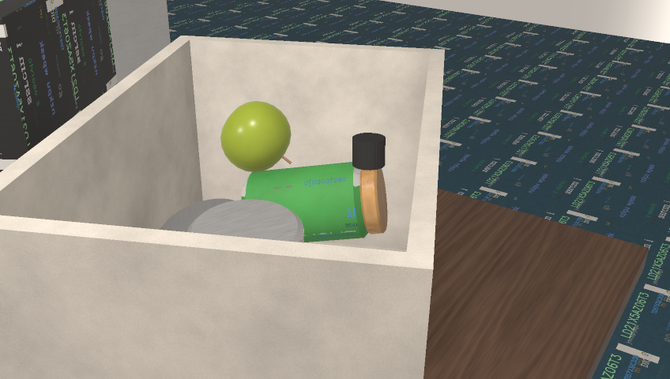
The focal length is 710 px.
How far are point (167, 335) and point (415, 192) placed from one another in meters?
0.159

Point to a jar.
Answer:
[325, 198]

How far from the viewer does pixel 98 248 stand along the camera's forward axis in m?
0.364

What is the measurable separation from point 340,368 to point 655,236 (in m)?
2.166

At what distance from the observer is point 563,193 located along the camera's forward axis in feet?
8.336

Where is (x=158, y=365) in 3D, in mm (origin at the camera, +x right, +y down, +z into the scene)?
(-98, 98, 394)

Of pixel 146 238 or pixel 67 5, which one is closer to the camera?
pixel 146 238

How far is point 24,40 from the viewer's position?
49.6cm

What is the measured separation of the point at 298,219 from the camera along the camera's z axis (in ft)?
1.723

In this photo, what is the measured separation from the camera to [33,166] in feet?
1.437

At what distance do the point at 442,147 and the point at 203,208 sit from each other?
236.3 centimetres

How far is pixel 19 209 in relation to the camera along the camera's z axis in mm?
426

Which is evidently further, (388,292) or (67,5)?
(67,5)

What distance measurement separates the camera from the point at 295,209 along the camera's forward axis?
624 mm

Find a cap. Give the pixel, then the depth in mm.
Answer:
(368, 151), 613 mm

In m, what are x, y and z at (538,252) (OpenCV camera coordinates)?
(0.220, 0.068, 0.768)

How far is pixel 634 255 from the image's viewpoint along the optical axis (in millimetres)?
765

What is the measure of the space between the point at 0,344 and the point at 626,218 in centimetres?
230.1

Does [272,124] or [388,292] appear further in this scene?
[272,124]
